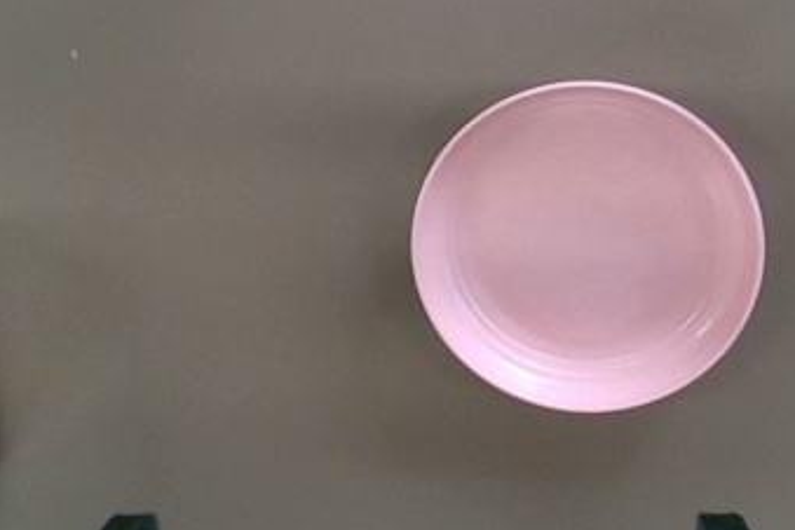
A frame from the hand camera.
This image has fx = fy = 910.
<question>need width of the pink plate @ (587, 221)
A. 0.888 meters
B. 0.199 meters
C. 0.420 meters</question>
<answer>B</answer>
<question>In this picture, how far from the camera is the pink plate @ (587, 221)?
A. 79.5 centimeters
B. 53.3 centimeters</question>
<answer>B</answer>
